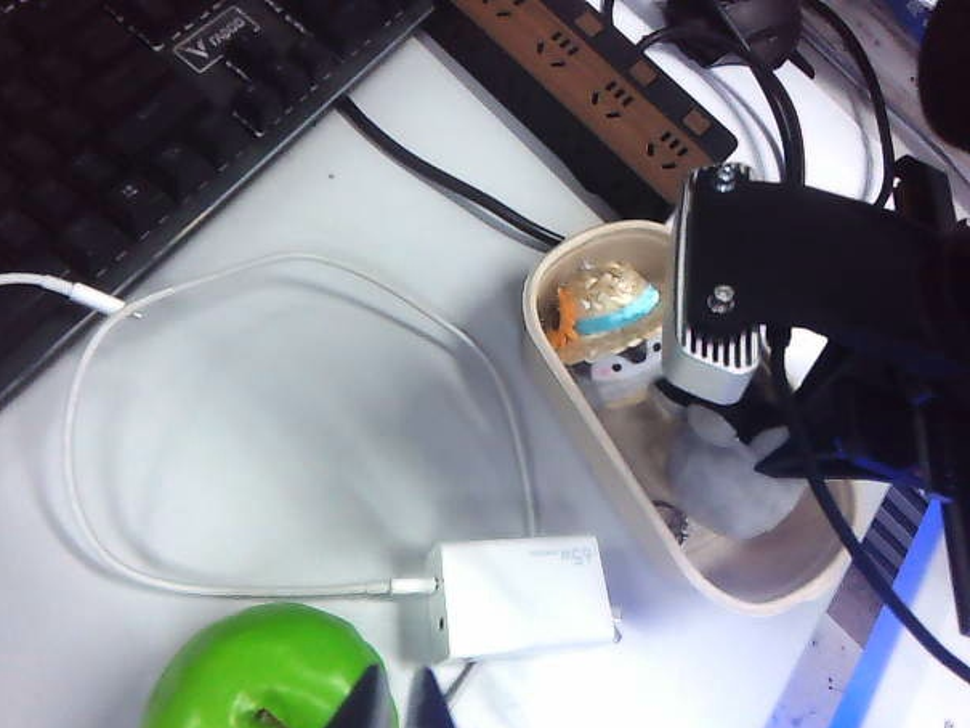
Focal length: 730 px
Looking down the gripper's axis, the fingertips are behind the green apple by 7.6cm.
I need to move sideways to line up with the wood-look power strip, and the move is 6.2cm to the right.
The remaining forward travel before the fingers are even with the wood-look power strip is 37.3cm.
Lining up the fingers on the green apple means moving them 5.4cm to the left and 9.8cm down.
In the camera picture, the jaws need to travel toward the wood-look power strip by going up.
